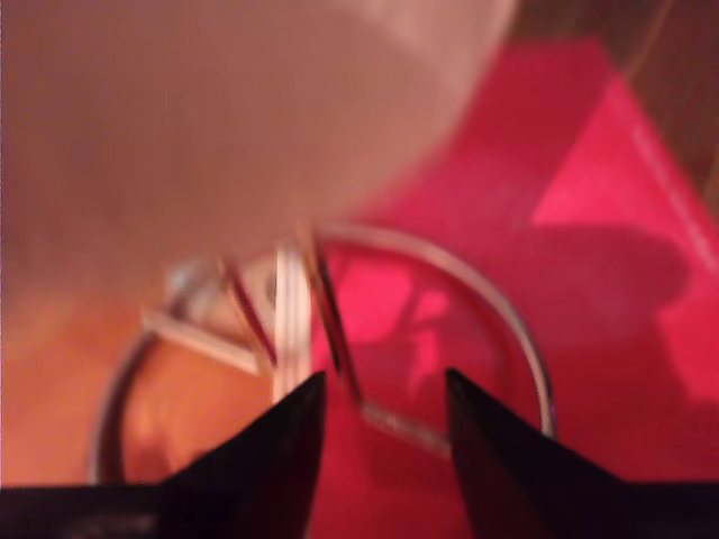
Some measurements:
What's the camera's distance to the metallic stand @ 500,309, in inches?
7.1 in
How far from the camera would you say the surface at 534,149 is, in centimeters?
23.2 cm
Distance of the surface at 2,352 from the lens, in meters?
0.179 m
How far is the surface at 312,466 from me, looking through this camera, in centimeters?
11.5 cm
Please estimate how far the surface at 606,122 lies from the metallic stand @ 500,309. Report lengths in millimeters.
123 mm
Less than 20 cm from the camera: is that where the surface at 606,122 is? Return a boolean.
False
